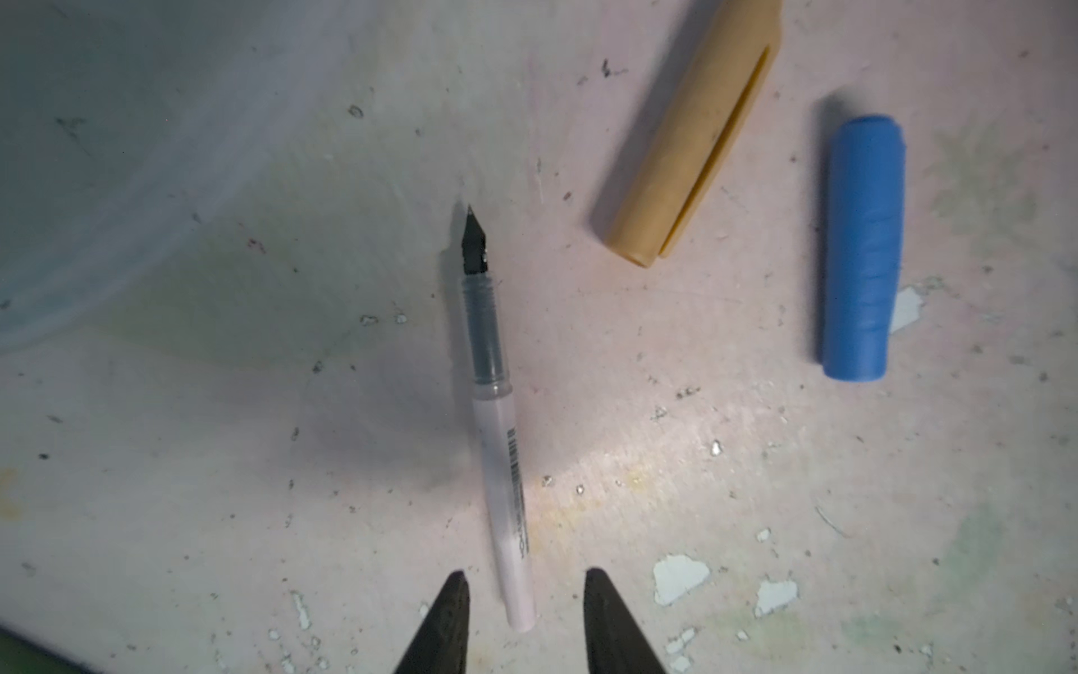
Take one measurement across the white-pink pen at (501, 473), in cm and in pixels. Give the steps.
Actual size ≈ 13.2 cm
Endpoints: (469, 206), (521, 632)
Size in pixels = sqrt((521 - 469)^2 + (632 - 206)^2) = 429 px
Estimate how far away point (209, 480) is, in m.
0.123
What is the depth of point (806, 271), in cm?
10.1
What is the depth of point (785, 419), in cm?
11.3
